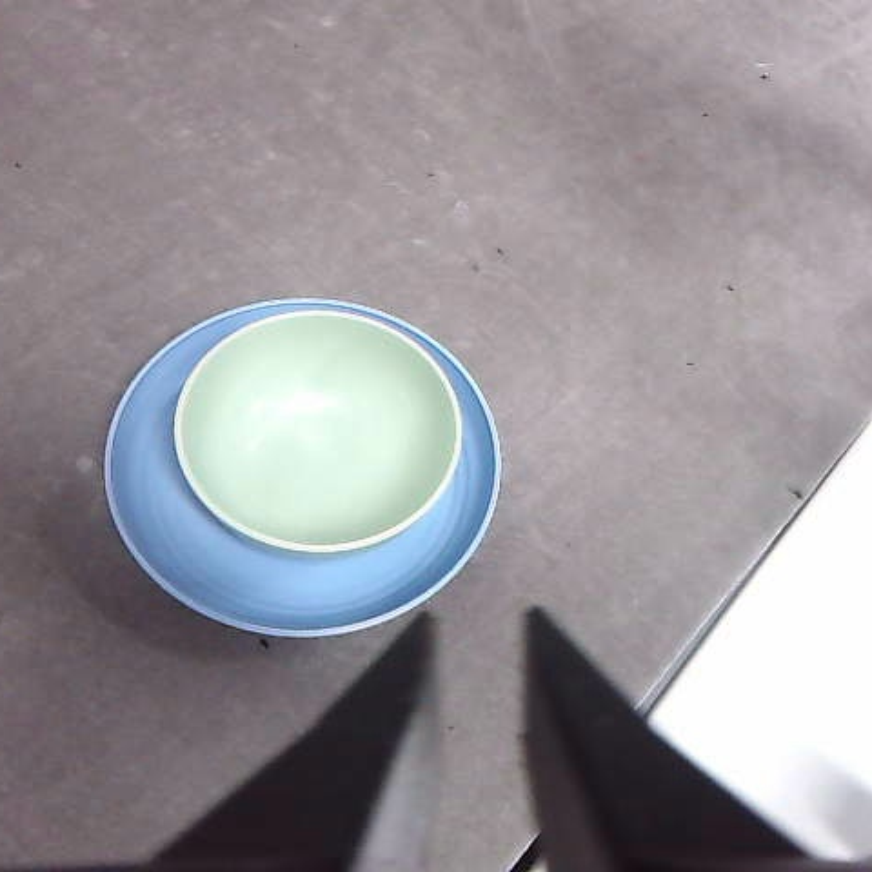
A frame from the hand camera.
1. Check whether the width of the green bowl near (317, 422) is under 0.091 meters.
No
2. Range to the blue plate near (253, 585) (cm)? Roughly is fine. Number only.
38
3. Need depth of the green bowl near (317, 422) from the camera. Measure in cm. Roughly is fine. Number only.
46
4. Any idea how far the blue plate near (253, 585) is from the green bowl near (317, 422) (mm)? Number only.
108
